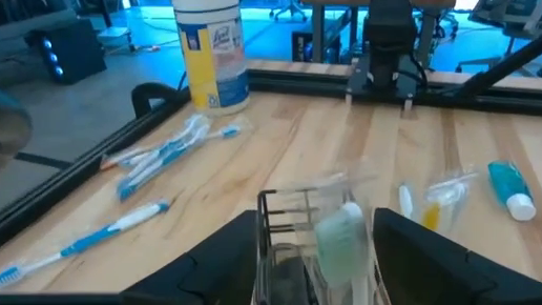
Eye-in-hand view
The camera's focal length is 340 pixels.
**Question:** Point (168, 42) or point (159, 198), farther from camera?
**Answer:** point (168, 42)

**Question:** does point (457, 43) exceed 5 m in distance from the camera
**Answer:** no

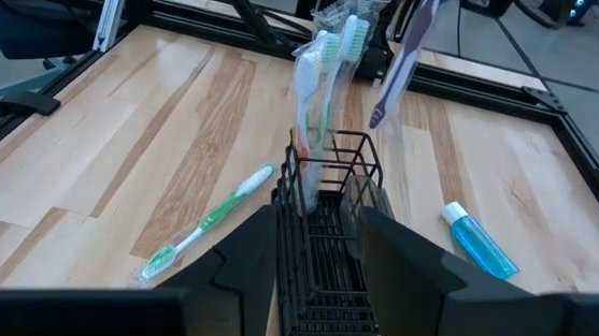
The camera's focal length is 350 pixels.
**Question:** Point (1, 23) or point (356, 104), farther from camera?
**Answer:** point (1, 23)

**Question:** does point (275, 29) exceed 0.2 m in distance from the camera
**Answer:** yes

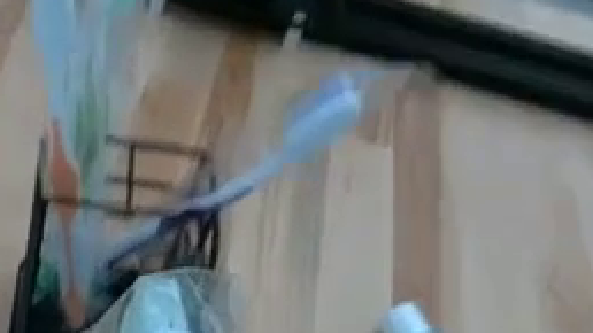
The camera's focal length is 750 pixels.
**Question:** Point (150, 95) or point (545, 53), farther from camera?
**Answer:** point (545, 53)

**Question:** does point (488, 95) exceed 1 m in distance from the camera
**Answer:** no

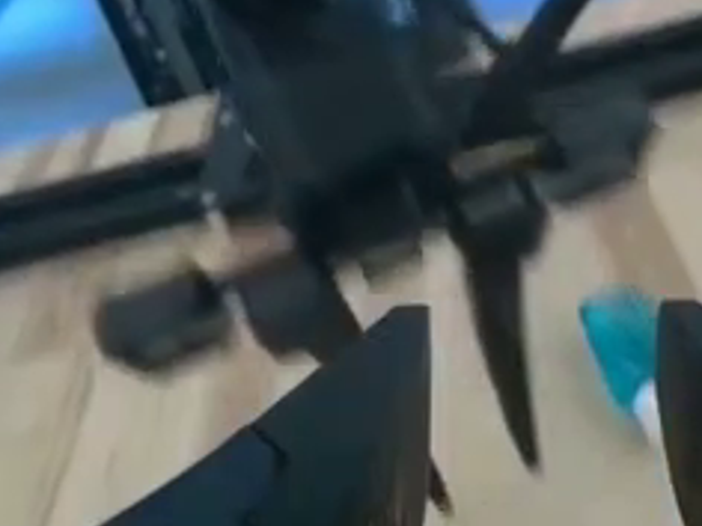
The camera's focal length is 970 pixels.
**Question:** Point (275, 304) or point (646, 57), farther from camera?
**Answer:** point (646, 57)

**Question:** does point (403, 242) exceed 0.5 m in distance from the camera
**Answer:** no

